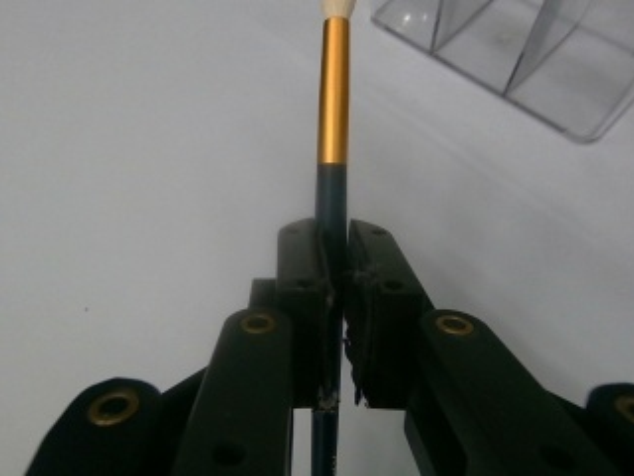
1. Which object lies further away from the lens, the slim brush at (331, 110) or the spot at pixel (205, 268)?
the spot at pixel (205, 268)
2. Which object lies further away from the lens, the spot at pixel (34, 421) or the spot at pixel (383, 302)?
the spot at pixel (34, 421)
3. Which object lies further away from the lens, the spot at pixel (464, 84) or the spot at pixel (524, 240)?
the spot at pixel (464, 84)
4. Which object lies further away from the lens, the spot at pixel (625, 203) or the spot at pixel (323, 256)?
the spot at pixel (625, 203)
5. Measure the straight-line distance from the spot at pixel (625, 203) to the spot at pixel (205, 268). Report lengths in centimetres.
approx. 17.4 cm
